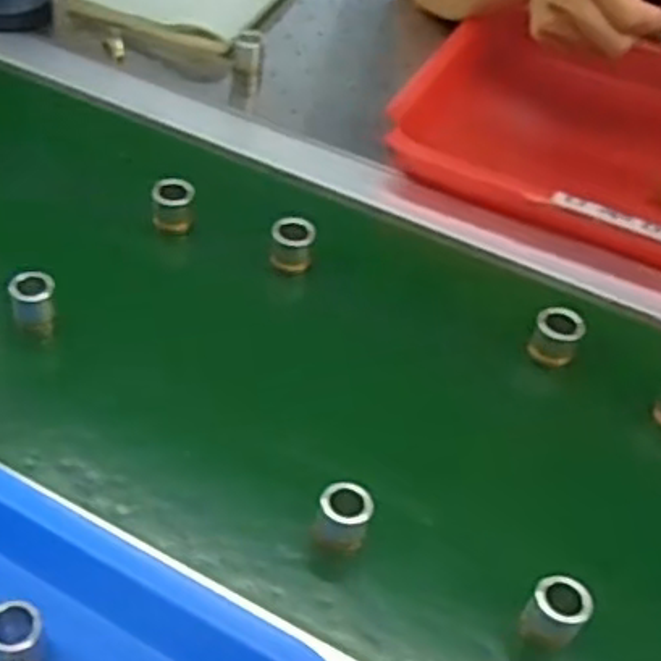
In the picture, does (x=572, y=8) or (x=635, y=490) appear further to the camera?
(x=572, y=8)

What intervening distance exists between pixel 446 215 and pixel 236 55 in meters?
0.213

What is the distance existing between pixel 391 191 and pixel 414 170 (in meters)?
0.019

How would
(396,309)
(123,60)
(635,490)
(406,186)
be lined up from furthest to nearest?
1. (123,60)
2. (406,186)
3. (396,309)
4. (635,490)

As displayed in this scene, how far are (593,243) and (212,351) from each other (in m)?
0.245

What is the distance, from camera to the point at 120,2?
0.748m

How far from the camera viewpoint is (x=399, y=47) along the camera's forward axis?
0.806 metres

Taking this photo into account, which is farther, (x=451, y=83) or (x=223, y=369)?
(x=451, y=83)

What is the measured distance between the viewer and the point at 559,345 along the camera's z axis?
1.737ft

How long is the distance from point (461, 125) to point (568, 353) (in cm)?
23.0

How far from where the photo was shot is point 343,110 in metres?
0.702

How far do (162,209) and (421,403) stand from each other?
0.658ft

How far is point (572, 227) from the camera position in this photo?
0.591 metres

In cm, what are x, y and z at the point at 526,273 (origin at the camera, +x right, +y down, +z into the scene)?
(11.7, -3.2, 57.5)

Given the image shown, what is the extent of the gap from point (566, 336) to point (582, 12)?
0.204 m

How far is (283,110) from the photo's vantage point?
695mm

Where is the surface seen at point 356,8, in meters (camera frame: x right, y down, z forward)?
(0.019, -0.271, 0.826)

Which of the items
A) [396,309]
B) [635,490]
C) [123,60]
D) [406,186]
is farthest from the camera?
[123,60]

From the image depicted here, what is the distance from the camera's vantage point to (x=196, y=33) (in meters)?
0.727

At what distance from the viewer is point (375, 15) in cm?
83.1

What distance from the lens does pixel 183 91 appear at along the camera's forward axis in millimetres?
703

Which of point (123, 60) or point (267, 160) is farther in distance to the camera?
point (123, 60)

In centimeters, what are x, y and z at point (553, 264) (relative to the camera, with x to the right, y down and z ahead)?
(13.7, -3.9, 59.3)
